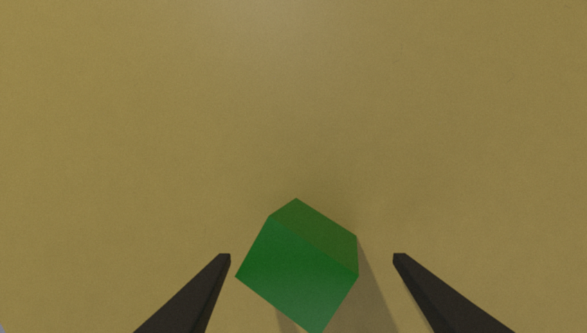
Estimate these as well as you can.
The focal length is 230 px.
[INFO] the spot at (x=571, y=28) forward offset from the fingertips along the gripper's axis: 2.4 cm.
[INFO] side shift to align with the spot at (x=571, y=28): Right by 13.8 cm.
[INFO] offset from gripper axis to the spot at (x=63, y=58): Left by 21.9 cm and up by 12.5 cm.
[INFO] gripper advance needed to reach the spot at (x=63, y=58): 11.5 cm.
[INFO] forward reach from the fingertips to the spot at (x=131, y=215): 6.7 cm.
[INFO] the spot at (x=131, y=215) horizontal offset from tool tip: Left by 14.7 cm.
